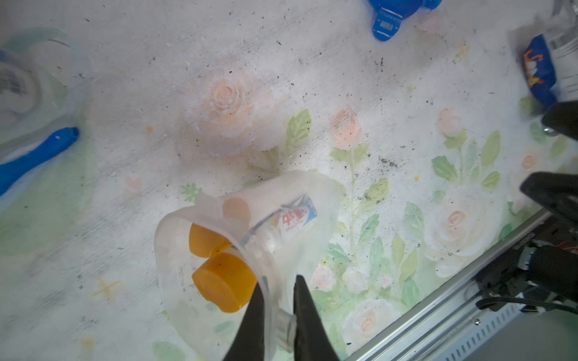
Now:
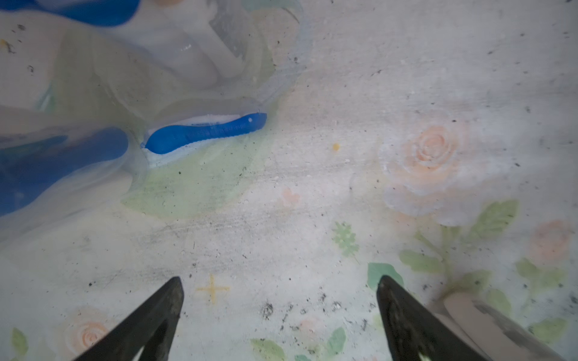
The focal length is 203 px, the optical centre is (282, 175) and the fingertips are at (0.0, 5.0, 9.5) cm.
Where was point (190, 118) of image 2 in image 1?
[5, 158]
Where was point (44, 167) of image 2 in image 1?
out of view
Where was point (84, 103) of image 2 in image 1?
out of view
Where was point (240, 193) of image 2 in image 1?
[89, 199]
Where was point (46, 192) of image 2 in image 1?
out of view
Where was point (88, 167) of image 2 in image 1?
out of view
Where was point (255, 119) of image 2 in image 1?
[62, 134]
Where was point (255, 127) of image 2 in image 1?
[70, 141]
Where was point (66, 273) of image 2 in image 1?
out of view
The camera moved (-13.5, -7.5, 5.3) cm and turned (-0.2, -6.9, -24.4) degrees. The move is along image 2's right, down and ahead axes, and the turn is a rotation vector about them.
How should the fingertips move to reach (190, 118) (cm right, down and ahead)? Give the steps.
In image 1: (5, 158)
Lens distortion: small
Corrected for the turn = (5, 158) rotated by (0.2, 6.9, 24.4) degrees = (91, 66)
Shift in x = 91 - 190 = -99 px
Pixels from centre = 91 - 282 = -191 px
Depth = (focal length * move right - pixels from centre * move ahead) / shift = (203 * (-13.5) - (-191) * 5.3) / (-99) = (-2740.5 - (-1012.3)) / (-99) = -1728.2 / (-99) = 17.5 cm
Right of the camera: about -8.0 cm
Down from the camera: about -4.5 cm
From the fingertips = (right, down, depth) - fingertips = (-8.0, -4.5, 17.5) - (0.0, 5.0, 9.5) = (-8.0, -9.5, 8.0) cm
If I closed now, would that point be between the fingertips? no
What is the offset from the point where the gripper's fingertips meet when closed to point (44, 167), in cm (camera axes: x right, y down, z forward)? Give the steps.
In image 1: out of view, so can't triangulate
Depth by eye: about 10.5 cm
Right of the camera = (x - centre x) * depth / focal length = (44 - 282) * 10.5 / 203 = -12.3 cm
Down from the camera = (y - centre y) * depth / focal length = (167 - 175) * 10.5 / 203 = -0.4 cm
From the fingertips = (right, down, depth) - fingertips = (-12.3, -0.4, 10.5) - (0.0, 5.0, 9.5) = (-12.3, -5.4, 1.0) cm
If I closed now, would that point be between the fingertips? no
